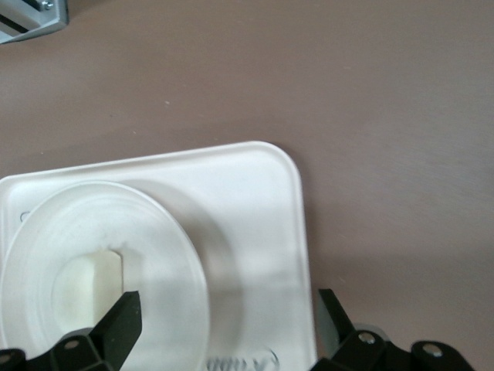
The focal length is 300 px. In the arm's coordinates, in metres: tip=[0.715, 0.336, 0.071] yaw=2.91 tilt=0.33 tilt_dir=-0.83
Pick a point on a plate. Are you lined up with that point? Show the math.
Plate: pixel (91, 216)
Where the gripper would land: (257, 271)
Error right in the image ≈ -0.152 m
Error up in the image ≈ 0.041 m
Image right, in the arm's axes = (cos(yaw), sin(yaw)) = (cos(2.91), sin(2.91)) = (-0.973, 0.230)
Image up, in the arm's axes = (-sin(yaw), cos(yaw)) = (-0.230, -0.973)
Move = error right × image right + error up × image up = -0.152 × (-0.973, 0.230) + 0.041 × (-0.230, -0.973) = (0.138, -0.075) m
Goal = tip + move = (0.715, 0.336) + (0.138, -0.075) = (0.853, 0.261) m
Length of the move = √(0.138² + (-0.075)²) = 0.157 m
Lined up (within 0.02 m)? 0.157 ≥ 0.02, so no
